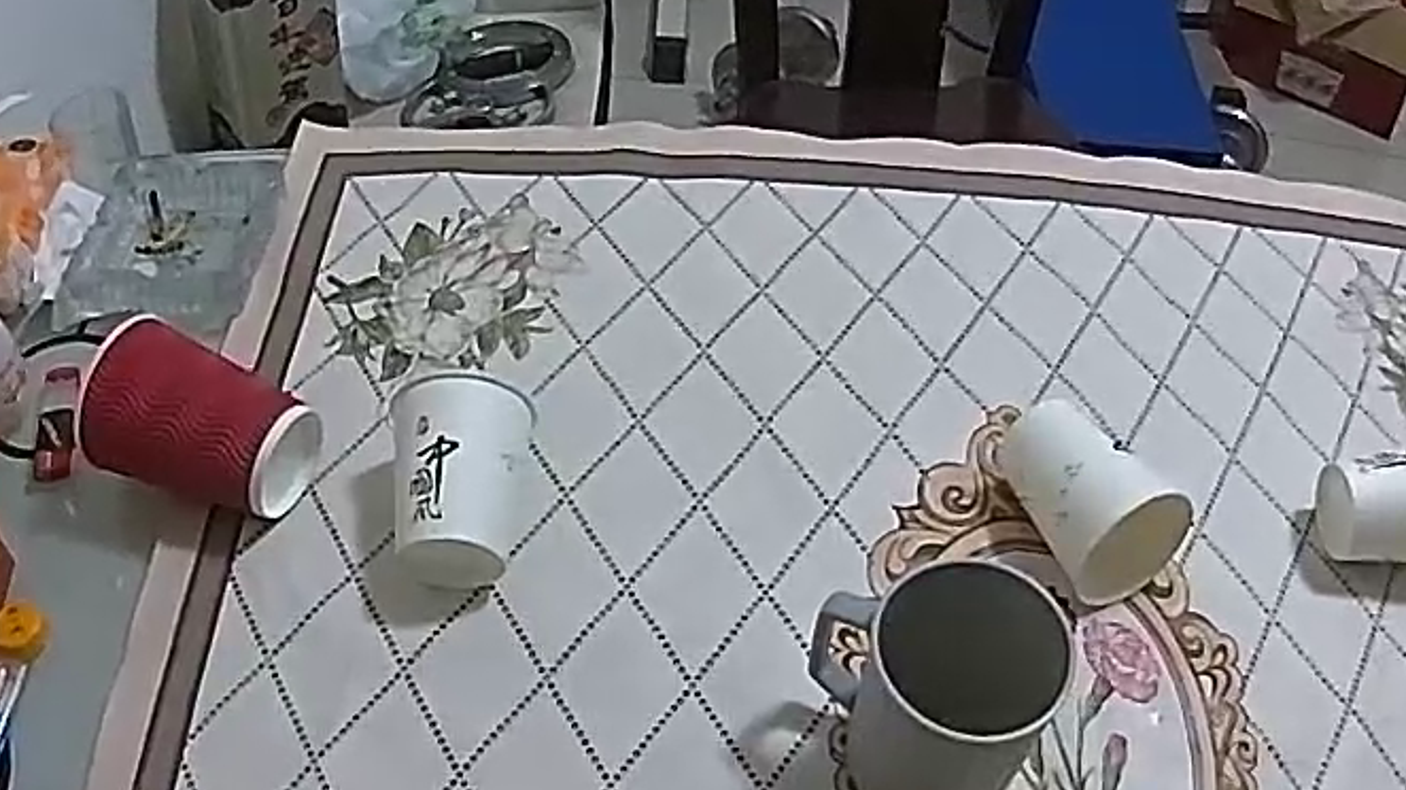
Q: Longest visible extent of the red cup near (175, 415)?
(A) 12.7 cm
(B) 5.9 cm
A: A
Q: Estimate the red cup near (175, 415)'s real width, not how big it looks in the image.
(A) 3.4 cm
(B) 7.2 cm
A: B
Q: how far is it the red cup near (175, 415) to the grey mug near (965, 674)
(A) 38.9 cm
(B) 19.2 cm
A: A
